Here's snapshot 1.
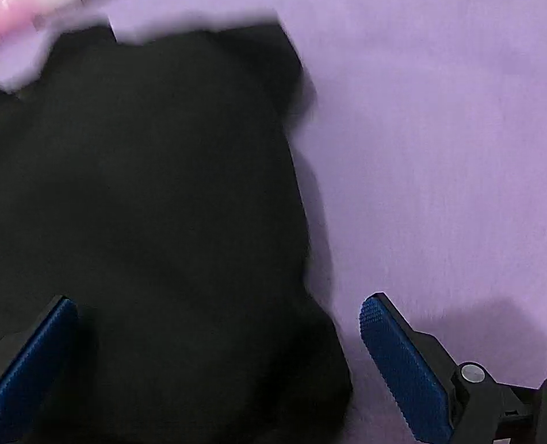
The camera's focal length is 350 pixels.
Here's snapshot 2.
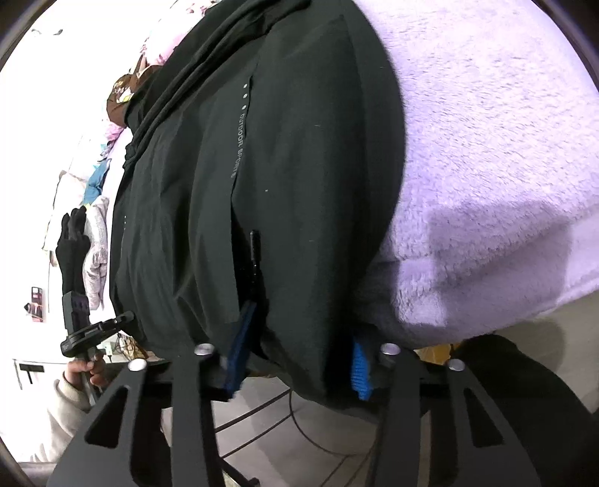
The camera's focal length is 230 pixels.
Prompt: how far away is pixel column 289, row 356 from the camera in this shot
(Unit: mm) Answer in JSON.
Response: {"answer_mm": 102}

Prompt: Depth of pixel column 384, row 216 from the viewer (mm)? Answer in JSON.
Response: {"answer_mm": 96}

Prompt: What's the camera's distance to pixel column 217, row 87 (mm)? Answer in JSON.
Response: {"answer_mm": 181}

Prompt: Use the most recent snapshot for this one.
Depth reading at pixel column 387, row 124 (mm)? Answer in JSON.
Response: {"answer_mm": 87}

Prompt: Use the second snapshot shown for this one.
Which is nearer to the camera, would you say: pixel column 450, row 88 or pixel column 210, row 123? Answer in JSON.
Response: {"answer": "pixel column 450, row 88"}

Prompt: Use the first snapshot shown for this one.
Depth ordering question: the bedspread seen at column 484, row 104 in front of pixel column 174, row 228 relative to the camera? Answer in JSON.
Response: {"answer": false}

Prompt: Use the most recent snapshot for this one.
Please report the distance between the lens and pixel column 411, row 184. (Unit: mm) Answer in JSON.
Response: {"answer_mm": 90}

